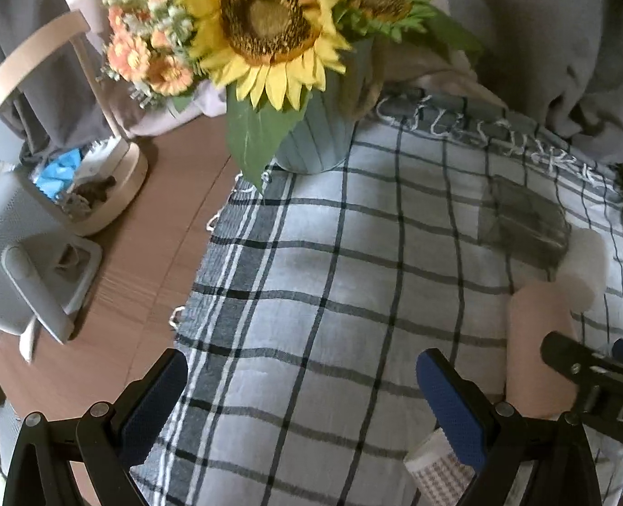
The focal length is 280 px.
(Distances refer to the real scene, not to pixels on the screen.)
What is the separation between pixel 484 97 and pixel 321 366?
1.333 ft

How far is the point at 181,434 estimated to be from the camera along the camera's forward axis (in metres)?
0.185

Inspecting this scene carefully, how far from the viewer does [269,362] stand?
0.213 metres

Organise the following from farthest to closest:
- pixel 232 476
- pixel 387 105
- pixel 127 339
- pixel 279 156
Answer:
1. pixel 387 105
2. pixel 279 156
3. pixel 127 339
4. pixel 232 476

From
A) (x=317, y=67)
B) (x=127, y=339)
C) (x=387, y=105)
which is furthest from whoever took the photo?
(x=387, y=105)

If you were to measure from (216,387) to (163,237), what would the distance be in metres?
0.188

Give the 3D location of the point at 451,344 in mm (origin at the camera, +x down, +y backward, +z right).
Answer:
(75, -205, 119)

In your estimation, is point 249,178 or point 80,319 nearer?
point 249,178

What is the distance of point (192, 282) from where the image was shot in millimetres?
264

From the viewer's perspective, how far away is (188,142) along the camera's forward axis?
39.1 cm

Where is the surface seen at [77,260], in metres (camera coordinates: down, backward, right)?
(0.005, -0.291, -0.327)

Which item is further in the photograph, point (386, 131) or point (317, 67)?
point (386, 131)

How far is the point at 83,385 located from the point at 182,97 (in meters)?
0.317

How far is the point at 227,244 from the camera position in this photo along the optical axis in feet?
0.900

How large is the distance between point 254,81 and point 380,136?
9.27 inches

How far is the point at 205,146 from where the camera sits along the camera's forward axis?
0.377 meters

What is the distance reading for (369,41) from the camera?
174 millimetres

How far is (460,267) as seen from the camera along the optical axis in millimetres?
239

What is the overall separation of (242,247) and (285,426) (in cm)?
16.9

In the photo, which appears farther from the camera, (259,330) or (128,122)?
(128,122)

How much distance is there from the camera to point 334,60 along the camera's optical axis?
0.115 m

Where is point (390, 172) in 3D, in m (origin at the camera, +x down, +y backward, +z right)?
(-0.092, -0.302, 0.090)

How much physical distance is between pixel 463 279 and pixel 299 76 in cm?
21.5
